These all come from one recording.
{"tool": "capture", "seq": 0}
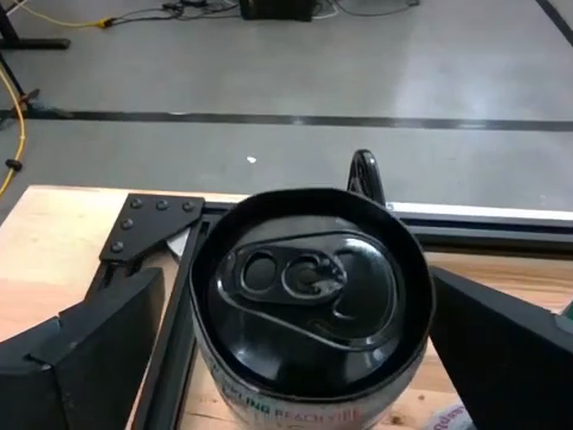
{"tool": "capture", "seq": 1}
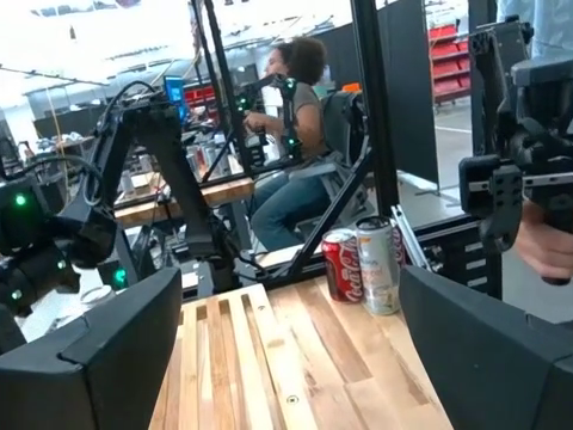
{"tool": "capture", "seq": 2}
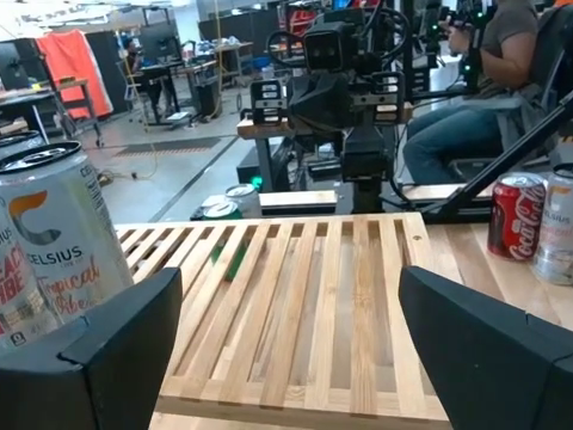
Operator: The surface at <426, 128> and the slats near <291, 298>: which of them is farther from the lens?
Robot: The surface at <426, 128>
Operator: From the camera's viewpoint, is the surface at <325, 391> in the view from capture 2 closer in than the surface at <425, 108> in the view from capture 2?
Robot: Yes
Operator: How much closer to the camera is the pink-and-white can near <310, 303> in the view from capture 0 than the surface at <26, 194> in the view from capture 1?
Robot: 31.5 centimetres
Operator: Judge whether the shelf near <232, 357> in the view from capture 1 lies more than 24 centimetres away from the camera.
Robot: Yes
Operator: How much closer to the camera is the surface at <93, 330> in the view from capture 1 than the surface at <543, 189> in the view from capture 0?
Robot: 142.8 centimetres
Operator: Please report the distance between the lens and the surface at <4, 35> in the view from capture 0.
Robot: 229.6 centimetres
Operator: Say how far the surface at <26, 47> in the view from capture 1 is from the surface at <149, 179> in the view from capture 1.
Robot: 343.2 centimetres
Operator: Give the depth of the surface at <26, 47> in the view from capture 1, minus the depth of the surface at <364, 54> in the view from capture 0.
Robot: 210.5 centimetres
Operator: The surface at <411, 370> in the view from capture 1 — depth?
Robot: 53.0 centimetres
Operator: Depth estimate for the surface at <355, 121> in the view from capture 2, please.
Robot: 45.5 centimetres
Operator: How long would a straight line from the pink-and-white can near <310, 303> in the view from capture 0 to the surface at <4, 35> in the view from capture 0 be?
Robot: 306.6 centimetres
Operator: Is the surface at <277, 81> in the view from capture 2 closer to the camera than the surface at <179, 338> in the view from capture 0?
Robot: No
